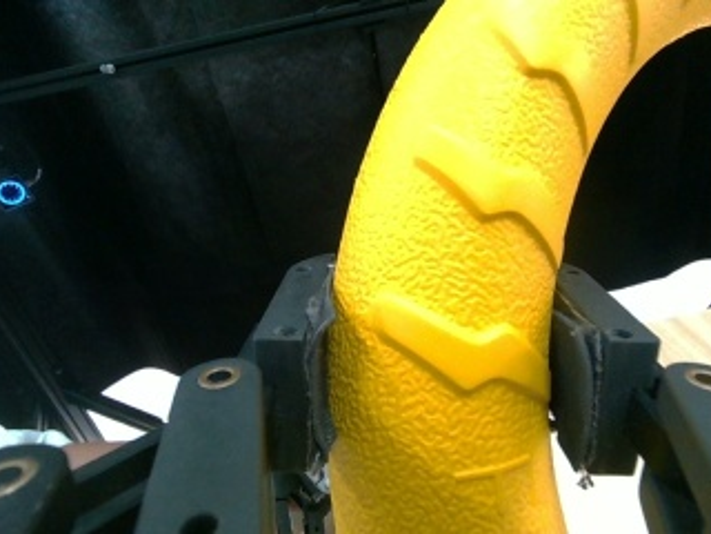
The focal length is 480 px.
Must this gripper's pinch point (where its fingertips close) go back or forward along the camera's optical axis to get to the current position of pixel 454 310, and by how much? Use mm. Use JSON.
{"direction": "back", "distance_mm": 36}

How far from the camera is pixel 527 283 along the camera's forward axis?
0.249 feet

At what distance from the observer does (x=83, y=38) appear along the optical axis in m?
1.01

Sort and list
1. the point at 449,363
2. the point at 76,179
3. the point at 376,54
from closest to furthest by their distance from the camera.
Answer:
the point at 449,363 < the point at 376,54 < the point at 76,179

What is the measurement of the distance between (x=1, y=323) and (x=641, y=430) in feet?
4.80

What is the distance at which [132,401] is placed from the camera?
139.3 cm

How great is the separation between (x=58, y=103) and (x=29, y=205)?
273 mm

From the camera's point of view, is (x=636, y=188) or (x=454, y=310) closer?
(x=454, y=310)

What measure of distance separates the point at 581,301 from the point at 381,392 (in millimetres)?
38

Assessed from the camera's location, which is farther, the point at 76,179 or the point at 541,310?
the point at 76,179

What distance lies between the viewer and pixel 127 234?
1.26 meters

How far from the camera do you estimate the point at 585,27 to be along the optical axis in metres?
0.07

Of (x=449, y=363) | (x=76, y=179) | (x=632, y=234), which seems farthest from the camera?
(x=632, y=234)

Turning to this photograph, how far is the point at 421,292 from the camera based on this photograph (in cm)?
7.6

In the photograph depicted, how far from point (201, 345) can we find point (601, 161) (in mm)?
1217

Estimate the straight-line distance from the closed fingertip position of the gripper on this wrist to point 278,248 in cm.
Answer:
117.5

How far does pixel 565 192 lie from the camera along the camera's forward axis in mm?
79

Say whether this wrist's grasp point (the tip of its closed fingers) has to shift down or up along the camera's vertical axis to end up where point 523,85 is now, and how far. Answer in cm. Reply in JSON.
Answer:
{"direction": "up", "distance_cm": 3.5}

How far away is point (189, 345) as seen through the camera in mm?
1426

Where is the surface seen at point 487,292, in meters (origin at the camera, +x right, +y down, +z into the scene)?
(0.021, 0.004, 0.075)

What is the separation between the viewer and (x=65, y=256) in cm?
128.3

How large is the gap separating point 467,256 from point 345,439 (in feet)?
0.12

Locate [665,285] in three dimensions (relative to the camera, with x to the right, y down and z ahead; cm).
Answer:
(82.9, 5.1, 122.5)

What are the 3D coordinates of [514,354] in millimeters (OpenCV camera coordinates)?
(26, 14, 76)

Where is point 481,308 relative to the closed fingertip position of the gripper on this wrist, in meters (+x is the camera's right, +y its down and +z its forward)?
(0.002, 0.000, -0.037)

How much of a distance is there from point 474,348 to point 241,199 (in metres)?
1.18
